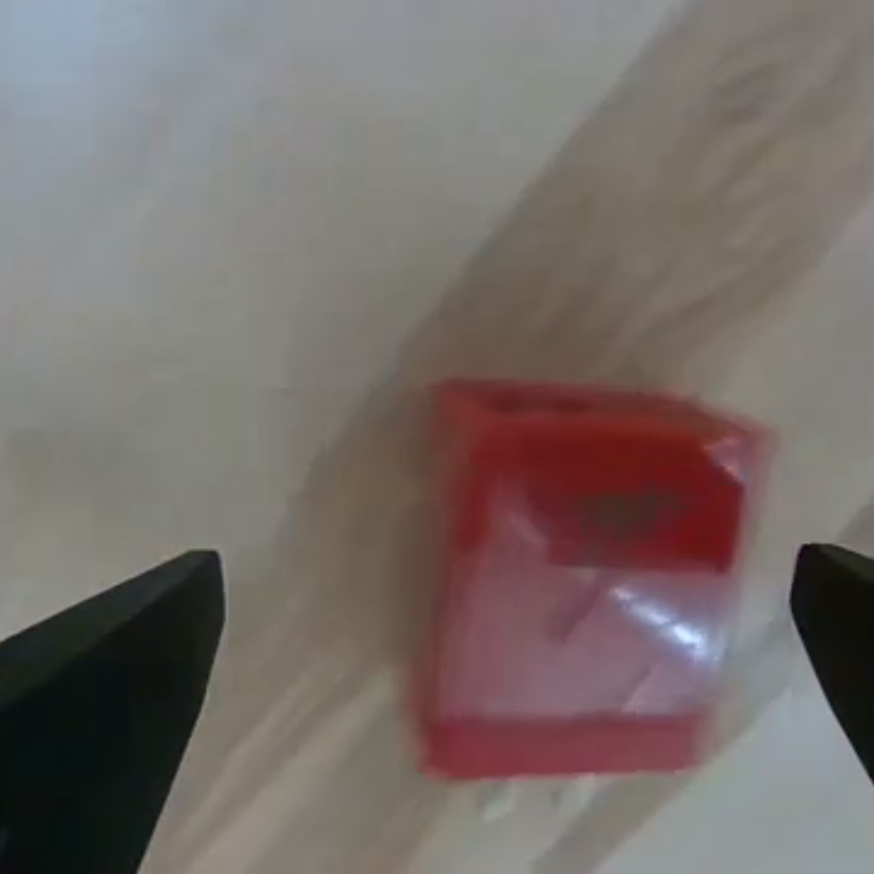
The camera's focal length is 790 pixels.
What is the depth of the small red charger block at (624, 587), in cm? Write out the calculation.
True size ≈ 4.3 cm
Opposite edges: (443, 578), (736, 593)
Apparent size = √((736 - 443)² + (593 - 578)²) = 293 px
Distance = focal length · true size / apparent size = 790 · 4.3 / 293 = 11.6 cm
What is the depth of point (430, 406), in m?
0.129
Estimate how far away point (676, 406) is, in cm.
12.8
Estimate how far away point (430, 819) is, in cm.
15.3
